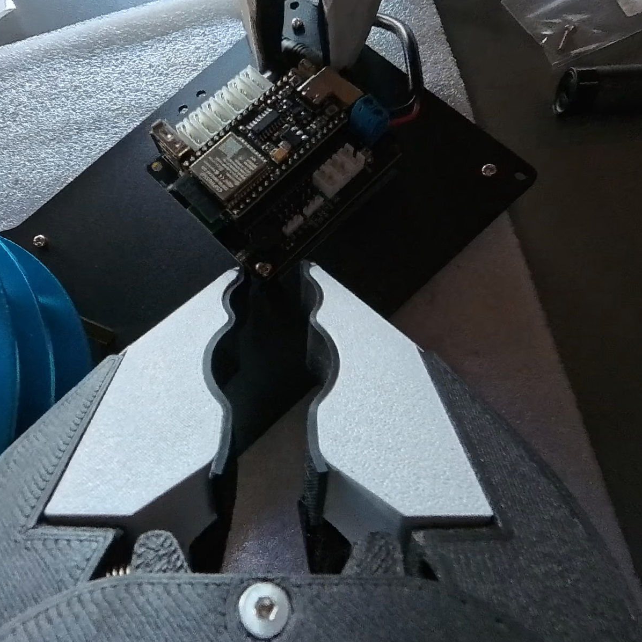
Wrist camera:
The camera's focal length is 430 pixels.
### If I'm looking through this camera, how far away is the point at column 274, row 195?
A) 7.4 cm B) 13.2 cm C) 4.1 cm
B)

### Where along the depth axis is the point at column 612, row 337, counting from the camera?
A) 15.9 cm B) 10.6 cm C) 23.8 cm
A)

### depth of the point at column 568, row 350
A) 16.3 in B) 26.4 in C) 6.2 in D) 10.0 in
C)

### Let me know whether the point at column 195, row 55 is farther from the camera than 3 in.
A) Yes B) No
A)

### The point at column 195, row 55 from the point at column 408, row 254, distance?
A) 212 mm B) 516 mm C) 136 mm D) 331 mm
C)

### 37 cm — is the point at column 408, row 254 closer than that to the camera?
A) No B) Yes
B)

